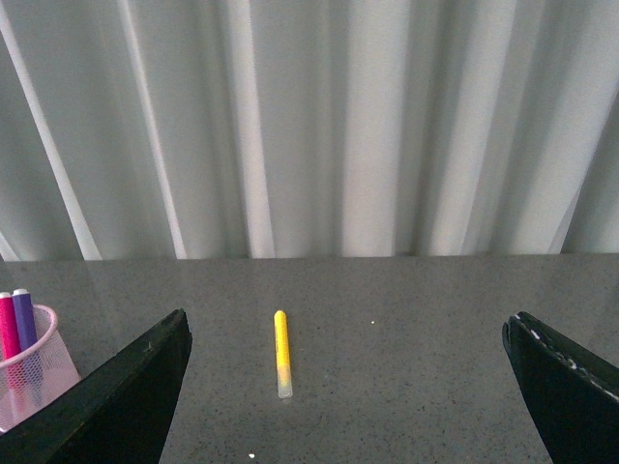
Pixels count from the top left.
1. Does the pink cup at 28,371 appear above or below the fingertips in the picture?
below
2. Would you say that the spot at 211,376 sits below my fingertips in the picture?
yes
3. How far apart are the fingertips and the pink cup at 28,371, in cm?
approximately 36.5 centimeters
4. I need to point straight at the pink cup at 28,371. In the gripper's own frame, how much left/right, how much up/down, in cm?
left: 25.9 centimeters and down: 20.4 centimeters
